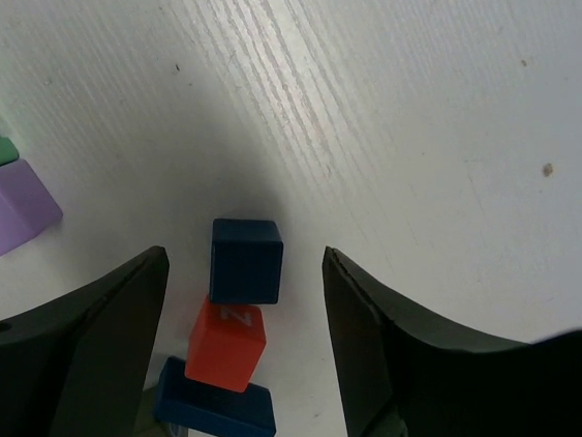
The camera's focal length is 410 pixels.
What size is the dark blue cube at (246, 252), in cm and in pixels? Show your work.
True span ≈ 3.8 cm
Edge pixels: (245, 303), (248, 220)
Apparent span = √((248 - 245)² + (303 - 220)²) = 83 px
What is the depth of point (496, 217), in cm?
20.7
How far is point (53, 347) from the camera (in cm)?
7.0
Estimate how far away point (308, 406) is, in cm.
23.0
